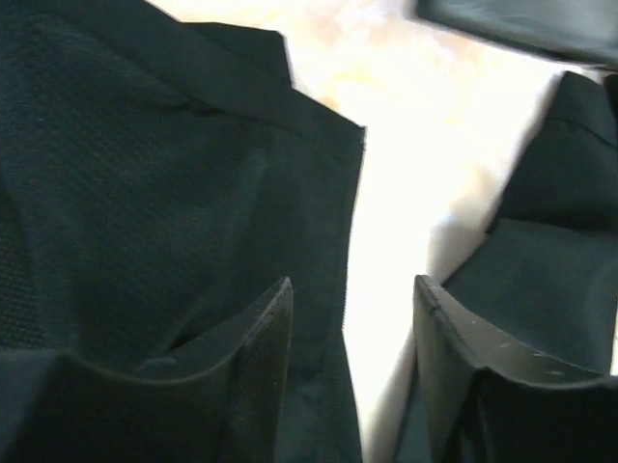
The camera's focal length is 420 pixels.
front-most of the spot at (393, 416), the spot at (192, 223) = the spot at (192, 223)
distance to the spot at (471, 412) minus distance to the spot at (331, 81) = -17.5 cm
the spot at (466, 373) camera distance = 7.4 cm
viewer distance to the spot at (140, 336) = 19.7 cm
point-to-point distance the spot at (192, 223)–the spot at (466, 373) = 15.5 cm
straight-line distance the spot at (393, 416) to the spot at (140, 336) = 14.8 cm
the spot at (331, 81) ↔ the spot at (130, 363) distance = 18.1 cm
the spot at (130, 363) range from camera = 19.5 cm
